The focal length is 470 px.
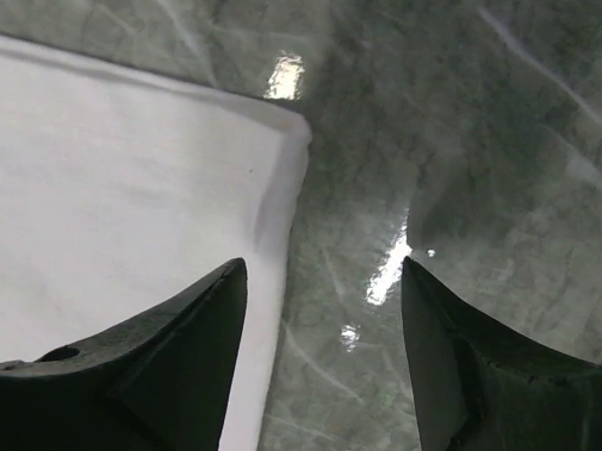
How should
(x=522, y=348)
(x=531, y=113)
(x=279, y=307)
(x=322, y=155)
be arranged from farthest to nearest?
(x=279, y=307) → (x=322, y=155) → (x=531, y=113) → (x=522, y=348)

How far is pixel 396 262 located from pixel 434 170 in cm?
3.7

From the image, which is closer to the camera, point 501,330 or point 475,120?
point 501,330

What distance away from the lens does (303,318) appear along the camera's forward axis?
0.606ft

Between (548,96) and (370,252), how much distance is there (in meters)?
0.074

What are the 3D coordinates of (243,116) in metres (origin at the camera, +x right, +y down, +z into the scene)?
(-0.017, -0.034, 0.144)

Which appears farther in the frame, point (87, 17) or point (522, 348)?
point (87, 17)

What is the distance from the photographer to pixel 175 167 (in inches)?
6.32

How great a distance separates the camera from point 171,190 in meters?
0.166

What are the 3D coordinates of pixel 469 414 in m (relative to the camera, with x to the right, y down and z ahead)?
(0.025, 0.028, 0.069)

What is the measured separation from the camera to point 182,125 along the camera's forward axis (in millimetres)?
151

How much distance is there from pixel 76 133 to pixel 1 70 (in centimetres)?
2.9

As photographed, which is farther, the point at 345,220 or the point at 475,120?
the point at 345,220

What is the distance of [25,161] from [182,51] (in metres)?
0.079

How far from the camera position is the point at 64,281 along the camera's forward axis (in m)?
0.206

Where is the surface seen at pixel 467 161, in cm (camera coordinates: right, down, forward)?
(4.9, -1.9, 13.4)

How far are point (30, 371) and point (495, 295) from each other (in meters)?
0.138

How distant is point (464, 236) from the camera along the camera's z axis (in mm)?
148

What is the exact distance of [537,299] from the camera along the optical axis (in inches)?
6.06

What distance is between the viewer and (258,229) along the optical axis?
0.166 m

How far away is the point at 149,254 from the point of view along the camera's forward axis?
7.30 inches

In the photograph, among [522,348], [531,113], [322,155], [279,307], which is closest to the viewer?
[522,348]

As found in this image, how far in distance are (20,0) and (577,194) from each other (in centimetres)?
17.4
